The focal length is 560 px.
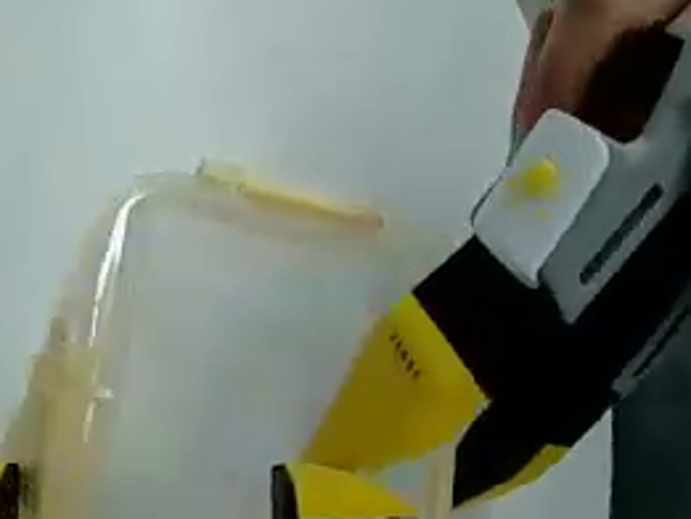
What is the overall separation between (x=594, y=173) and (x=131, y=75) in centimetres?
21.6

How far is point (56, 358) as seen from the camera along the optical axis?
0.586ft

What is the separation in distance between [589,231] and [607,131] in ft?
0.08

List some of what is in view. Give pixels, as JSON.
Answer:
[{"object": "clear plastic container", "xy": [197, 348]}]

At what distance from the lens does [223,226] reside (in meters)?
0.23

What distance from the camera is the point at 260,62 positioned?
0.28 m

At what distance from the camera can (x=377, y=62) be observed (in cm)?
33.5

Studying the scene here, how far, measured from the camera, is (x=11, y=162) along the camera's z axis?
0.634ft

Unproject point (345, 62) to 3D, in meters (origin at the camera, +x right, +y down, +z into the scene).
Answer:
(0.004, -0.115, 0.319)

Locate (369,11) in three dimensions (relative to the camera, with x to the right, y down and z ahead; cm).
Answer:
(2.5, -16.3, 35.6)

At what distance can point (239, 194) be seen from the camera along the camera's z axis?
0.803ft

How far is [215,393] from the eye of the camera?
0.681ft

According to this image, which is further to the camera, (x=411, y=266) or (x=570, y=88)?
(x=411, y=266)

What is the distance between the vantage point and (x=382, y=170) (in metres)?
0.30

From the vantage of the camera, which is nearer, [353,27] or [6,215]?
[6,215]

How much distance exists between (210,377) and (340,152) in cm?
13.7

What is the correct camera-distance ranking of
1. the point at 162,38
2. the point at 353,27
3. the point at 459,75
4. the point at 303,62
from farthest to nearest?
the point at 459,75 → the point at 353,27 → the point at 303,62 → the point at 162,38

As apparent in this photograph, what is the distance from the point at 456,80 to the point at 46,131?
0.899 ft
